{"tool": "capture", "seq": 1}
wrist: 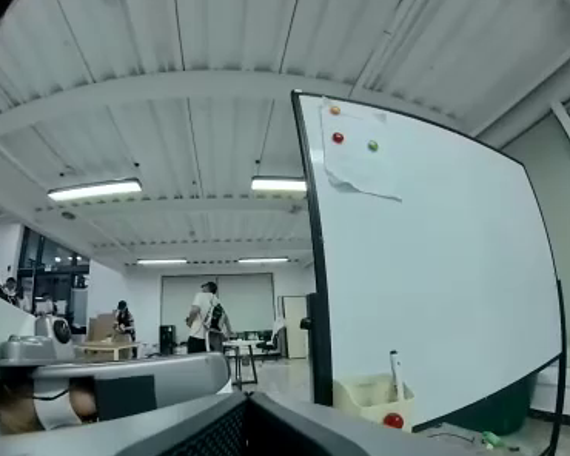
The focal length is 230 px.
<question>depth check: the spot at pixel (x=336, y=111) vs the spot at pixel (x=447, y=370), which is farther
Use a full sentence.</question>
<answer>In terms of distance to the camera, between the spot at pixel (x=336, y=111) and the spot at pixel (x=447, y=370) the larger belongs to the spot at pixel (x=336, y=111).</answer>
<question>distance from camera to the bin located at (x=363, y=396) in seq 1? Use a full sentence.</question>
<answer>The bin located at (x=363, y=396) in seq 1 lies at roughly 31.9 centimeters from the camera.</answer>
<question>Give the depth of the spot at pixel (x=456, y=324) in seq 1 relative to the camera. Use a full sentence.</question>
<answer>The estimated depth of the spot at pixel (x=456, y=324) in seq 1 from the camera is 44.2 centimeters.</answer>
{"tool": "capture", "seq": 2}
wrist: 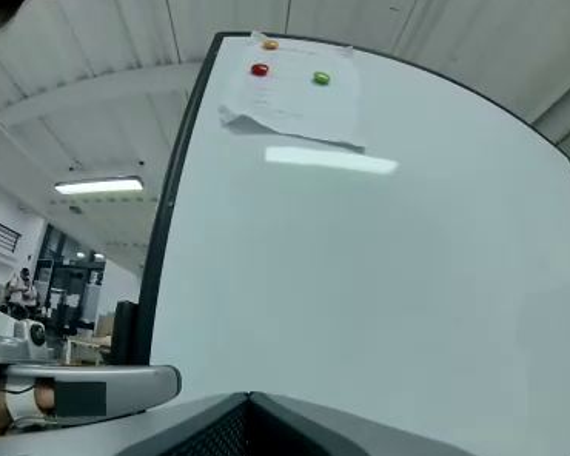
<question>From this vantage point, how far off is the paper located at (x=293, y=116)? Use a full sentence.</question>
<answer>Relative to the camera, the paper located at (x=293, y=116) sits at a depth of 31.6 centimeters.</answer>
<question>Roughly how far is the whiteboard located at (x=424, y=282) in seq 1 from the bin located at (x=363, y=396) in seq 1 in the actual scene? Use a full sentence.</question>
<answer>The whiteboard located at (x=424, y=282) in seq 1 and the bin located at (x=363, y=396) in seq 1 are 27.2 centimeters apart.</answer>
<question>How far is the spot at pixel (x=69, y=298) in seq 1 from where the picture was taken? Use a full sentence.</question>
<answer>The estimated depth of the spot at pixel (x=69, y=298) in seq 1 from the camera is 332.4 centimeters.</answer>
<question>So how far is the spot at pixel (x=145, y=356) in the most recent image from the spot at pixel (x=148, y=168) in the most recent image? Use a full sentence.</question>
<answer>The spot at pixel (x=148, y=168) in the most recent image lies at a distance from the spot at pixel (x=145, y=356) in the most recent image of about 241.7 centimeters.</answer>
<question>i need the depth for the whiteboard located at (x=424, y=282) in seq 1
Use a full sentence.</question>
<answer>The whiteboard located at (x=424, y=282) in seq 1 sits 46.1 centimeters from the camera.</answer>
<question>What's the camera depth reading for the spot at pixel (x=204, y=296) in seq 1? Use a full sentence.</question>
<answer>The camera depth at the spot at pixel (x=204, y=296) in seq 1 is 280.7 centimeters.</answer>
